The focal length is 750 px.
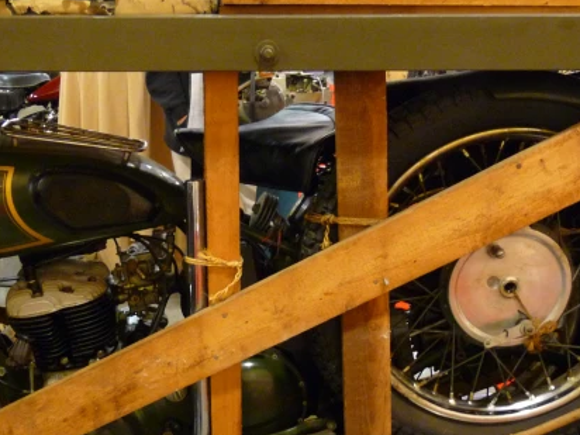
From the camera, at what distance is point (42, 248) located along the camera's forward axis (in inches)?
65.5

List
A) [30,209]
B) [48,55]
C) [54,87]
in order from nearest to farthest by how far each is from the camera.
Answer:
[48,55], [30,209], [54,87]

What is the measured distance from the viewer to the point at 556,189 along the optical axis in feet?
4.77

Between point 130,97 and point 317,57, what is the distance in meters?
2.51

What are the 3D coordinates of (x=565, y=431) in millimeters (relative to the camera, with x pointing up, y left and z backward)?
(-486, -623, -1710)

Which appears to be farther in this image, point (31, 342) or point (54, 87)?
point (54, 87)

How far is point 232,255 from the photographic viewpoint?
4.86 ft

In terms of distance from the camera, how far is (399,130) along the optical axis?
158 cm

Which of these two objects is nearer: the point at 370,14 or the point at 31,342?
the point at 370,14

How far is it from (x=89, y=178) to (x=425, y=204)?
0.72 m

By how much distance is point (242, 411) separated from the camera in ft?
5.80

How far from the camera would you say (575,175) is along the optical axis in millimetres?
1451

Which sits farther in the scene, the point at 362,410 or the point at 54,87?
the point at 54,87

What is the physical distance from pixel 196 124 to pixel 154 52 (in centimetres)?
119

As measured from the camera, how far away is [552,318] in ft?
5.59

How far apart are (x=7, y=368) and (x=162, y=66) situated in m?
0.85

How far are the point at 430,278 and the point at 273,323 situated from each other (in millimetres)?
521

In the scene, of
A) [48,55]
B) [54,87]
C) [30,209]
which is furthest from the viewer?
[54,87]

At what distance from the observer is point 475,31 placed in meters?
1.38

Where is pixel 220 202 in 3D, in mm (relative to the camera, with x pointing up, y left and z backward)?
(29, 135, -1455)

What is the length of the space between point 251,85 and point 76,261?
2.34 feet

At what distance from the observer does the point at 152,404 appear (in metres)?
1.75

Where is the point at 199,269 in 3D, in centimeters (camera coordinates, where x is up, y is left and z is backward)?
(-10, 18, -149)
